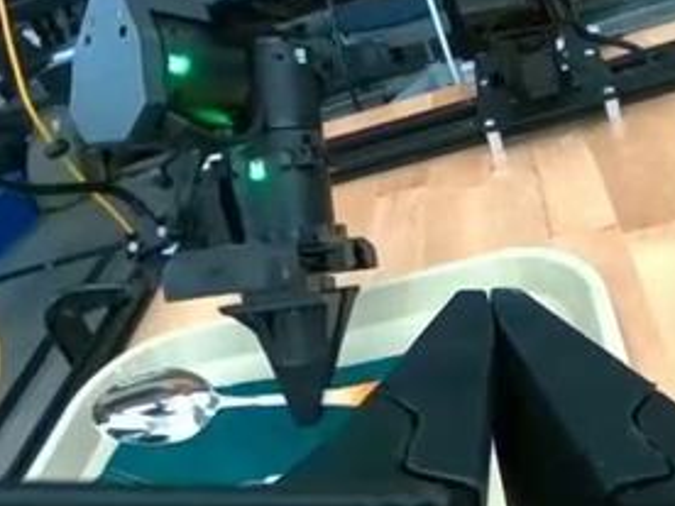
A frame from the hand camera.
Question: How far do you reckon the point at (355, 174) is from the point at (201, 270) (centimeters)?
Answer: approximately 42.0cm

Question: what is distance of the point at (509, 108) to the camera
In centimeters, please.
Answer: approximately 71.6cm

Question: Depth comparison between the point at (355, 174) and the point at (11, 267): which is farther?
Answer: the point at (11, 267)

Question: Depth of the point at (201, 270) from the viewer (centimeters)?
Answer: approximately 36.1cm

